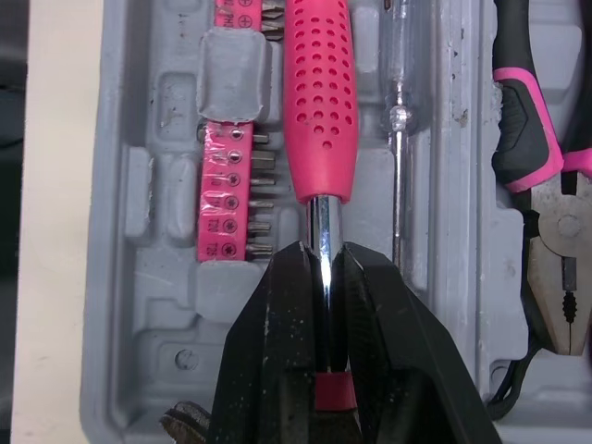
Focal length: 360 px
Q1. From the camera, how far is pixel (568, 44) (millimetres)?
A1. I'd estimate 133 millimetres.

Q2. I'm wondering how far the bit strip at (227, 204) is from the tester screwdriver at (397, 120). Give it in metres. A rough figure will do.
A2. Close to 0.07 metres.

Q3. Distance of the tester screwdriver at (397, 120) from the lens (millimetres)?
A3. It's 126 millimetres away.

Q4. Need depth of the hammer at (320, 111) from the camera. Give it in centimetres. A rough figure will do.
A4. The depth is 10 centimetres.

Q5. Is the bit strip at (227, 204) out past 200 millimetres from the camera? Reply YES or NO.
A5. NO

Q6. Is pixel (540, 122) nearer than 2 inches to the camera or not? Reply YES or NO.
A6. NO

